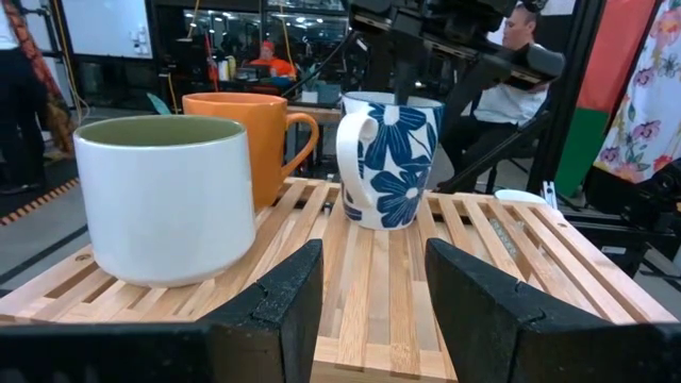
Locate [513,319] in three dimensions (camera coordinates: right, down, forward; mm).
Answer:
(30, 22, 61)

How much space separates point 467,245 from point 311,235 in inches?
5.36

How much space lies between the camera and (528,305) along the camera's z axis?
0.208 ft

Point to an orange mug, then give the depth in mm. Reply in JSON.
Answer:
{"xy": [266, 149], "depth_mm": 298}

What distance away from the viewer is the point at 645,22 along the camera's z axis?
7.363 feet

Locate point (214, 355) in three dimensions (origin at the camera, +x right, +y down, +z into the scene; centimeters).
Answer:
(-1.3, 1.7, 3.6)

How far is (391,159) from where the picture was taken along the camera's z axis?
27.5 centimetres

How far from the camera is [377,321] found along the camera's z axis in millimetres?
200

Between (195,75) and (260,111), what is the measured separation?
11.670 feet

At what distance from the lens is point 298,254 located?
92 mm

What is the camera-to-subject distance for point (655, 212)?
659 millimetres

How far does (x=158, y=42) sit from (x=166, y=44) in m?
0.076

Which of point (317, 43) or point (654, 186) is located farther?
point (317, 43)

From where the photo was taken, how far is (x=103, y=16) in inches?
126.43

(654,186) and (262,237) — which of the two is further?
(654,186)

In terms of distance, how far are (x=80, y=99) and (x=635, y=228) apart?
14.180ft

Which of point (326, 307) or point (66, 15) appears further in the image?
point (66, 15)

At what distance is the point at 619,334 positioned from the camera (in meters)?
0.040
